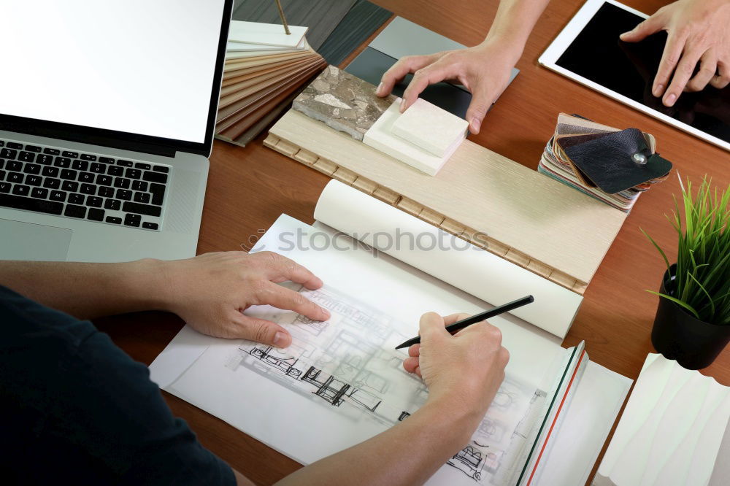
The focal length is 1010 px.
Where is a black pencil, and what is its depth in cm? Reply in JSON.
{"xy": [476, 319], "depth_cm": 105.0}
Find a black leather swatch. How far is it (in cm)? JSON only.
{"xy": [617, 160], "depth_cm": 118.0}
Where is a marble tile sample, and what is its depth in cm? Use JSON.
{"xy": [342, 102], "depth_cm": 126.5}
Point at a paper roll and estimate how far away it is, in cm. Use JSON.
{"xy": [446, 257], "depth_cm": 111.3}
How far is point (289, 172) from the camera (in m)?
1.230
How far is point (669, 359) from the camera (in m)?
1.085
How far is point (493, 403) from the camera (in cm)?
103.9
